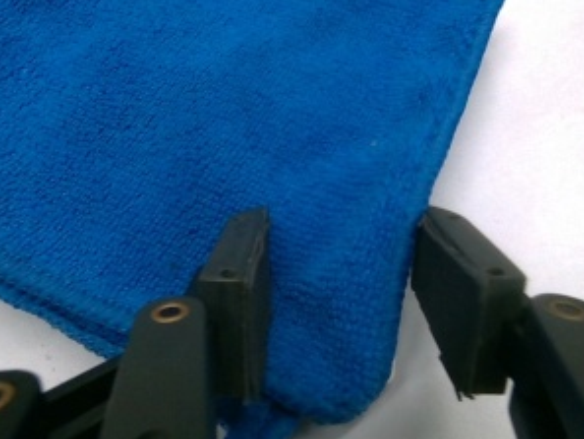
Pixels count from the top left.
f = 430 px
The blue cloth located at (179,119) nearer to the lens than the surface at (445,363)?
no

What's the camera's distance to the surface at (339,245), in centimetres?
roughly 9.6 centimetres

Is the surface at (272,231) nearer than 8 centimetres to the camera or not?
no

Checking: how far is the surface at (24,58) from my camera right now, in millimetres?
roughly 136 millimetres

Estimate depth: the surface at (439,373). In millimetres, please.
roughly 108 millimetres

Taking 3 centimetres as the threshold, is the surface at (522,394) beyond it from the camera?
yes

